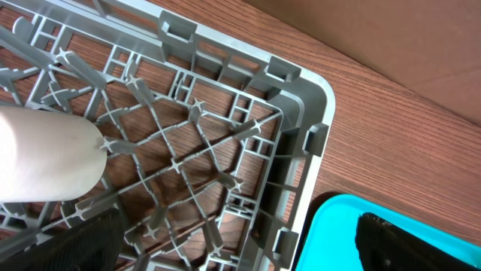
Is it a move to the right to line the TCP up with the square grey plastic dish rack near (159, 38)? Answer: No
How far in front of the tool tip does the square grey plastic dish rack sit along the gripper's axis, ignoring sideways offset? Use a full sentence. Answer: In the gripper's forward direction, the gap from the tips to the square grey plastic dish rack measures 16.7 cm.
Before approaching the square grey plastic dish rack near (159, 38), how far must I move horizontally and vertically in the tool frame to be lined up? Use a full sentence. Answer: The in-plane displacement from the gripper axis to the square grey plastic dish rack near (159, 38) amounts to 7.4 cm to the left and 5.5 cm up.
